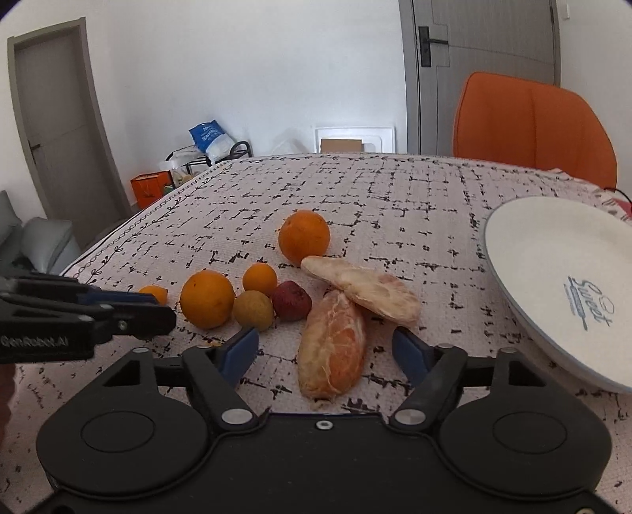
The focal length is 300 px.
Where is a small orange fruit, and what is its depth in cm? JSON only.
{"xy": [303, 234], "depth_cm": 21.4}
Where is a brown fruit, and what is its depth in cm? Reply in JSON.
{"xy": [290, 300], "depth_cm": 17.5}
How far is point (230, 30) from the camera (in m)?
1.35
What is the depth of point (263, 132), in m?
1.74
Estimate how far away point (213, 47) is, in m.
1.44
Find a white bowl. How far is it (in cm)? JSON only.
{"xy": [560, 257], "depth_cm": 18.7}
